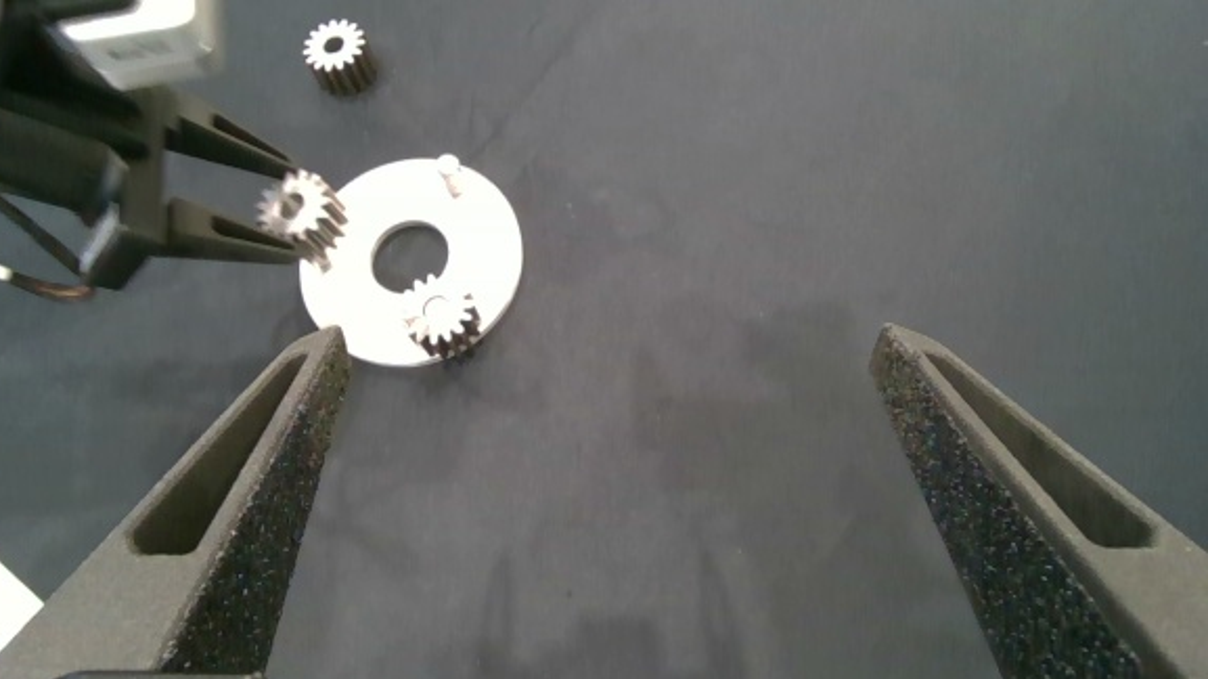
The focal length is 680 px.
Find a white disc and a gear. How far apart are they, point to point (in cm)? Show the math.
White disc: pixel (396, 198), depth ≈ 42.7 cm
Gear: pixel (340, 61), depth ≈ 45.0 cm
Difference across the image ≈ 10.7 cm
Depth difference = 45.0 - 42.7 = 2.3 cm
Distance = √(difference across the image² + depth difference²) = √(10.7² + 2.3²) = 10.9 cm
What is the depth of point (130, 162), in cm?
27.5
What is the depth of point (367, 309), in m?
0.406
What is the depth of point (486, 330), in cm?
39.9
